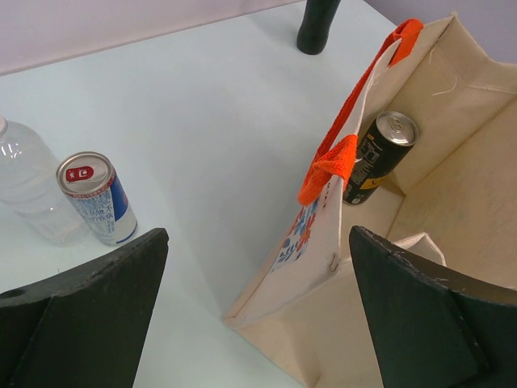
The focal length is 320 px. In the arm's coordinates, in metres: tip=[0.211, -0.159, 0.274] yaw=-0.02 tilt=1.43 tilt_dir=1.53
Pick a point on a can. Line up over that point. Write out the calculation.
Can: at (86, 177)
Going straight down, the gripper lands at: (232, 326)
Gap right in the picture ~ -0.152 m
Gap up in the picture ~ 0.113 m
Picture right, in the arm's axes = (cos(yaw), sin(yaw)) = (cos(-0.02), sin(-0.02)) = (1.000, -0.020)
Picture up, in the arm's axes = (-sin(yaw), cos(yaw)) = (0.020, 1.000)
Move = gap right * picture right + gap up * picture up = -0.152 * (1.000, -0.020) + 0.113 * (0.020, 1.000) = (-0.150, 0.116) m
New position = tip + move = (0.211, -0.159) + (-0.150, 0.116) = (0.061, -0.043) m
Length of the move = sqrt((-0.150)**2 + 0.116**2) = 0.190 m
Lined up before moving (within 0.02 m)? 0.190 >= 0.02, so no
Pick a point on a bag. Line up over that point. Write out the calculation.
Bag: at (418, 72)
Going straight down, the gripper lands at: (232, 326)
Gap right in the picture ~ 0.194 m
Gap up in the picture ~ 0.246 m
Picture right, in the arm's axes = (cos(yaw), sin(yaw)) = (cos(-0.02), sin(-0.02)) = (1.000, -0.020)
Picture up, in the arm's axes = (-sin(yaw), cos(yaw)) = (0.020, 1.000)
Move = gap right * picture right + gap up * picture up = 0.194 * (1.000, -0.020) + 0.246 * (0.020, 1.000) = (0.199, 0.242) m
New position = tip + move = (0.211, -0.159) + (0.199, 0.242) = (0.410, 0.083) m
Length of the move = sqrt(0.199**2 + 0.242**2) = 0.313 m
Lined up before moving (within 0.02 m)? 0.313 >= 0.02, so no
